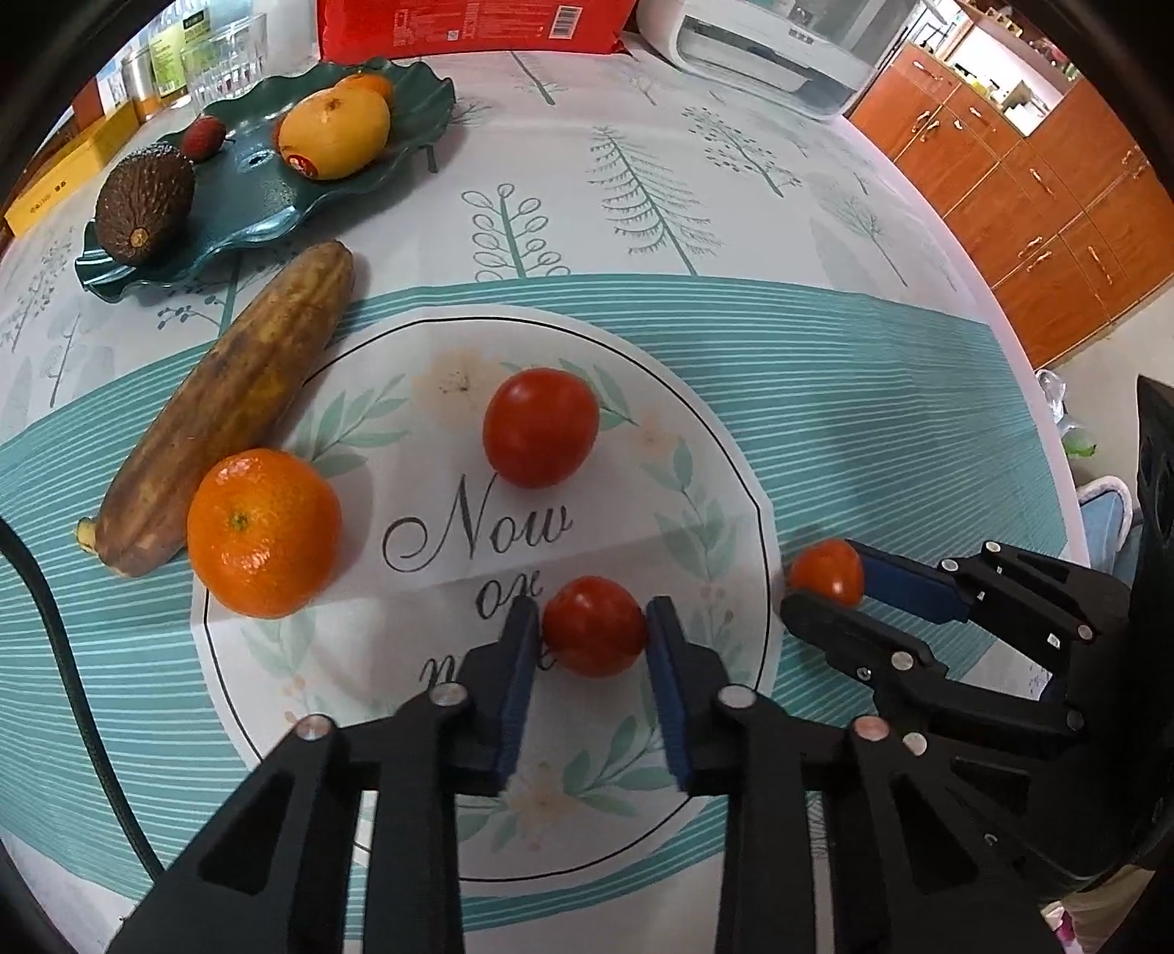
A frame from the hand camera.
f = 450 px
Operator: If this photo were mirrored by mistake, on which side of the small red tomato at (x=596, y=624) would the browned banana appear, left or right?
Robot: Right
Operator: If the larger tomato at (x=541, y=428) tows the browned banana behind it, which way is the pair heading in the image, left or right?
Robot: Right
